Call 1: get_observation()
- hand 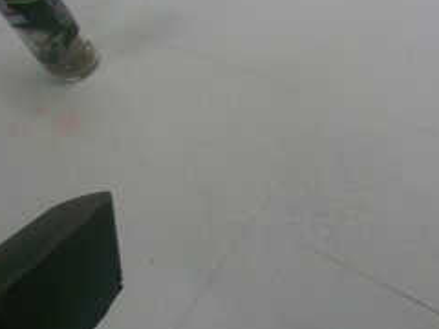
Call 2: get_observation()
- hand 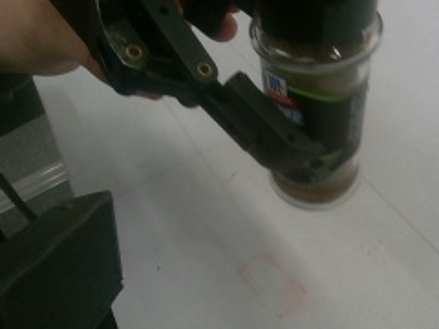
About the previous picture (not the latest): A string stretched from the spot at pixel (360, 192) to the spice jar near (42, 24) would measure 23 cm.
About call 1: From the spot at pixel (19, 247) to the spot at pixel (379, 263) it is 15 cm.
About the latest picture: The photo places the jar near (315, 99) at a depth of 13 cm.
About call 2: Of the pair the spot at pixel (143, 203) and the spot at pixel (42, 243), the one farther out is the spot at pixel (143, 203).
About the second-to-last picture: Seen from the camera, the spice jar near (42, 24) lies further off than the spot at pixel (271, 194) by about 7 cm.
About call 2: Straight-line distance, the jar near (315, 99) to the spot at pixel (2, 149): 157 cm.
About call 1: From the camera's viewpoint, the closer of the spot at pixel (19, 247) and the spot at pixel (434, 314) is the spot at pixel (19, 247).
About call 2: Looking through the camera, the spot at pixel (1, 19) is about 19 cm away.
